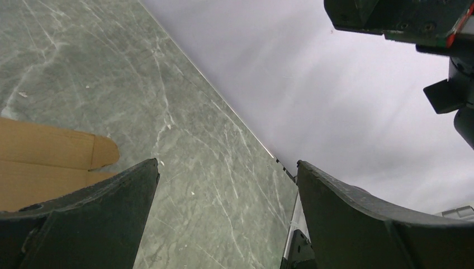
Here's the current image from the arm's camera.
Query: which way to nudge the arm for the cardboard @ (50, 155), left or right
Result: Left.
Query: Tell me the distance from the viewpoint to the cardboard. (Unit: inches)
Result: 10.6 inches.
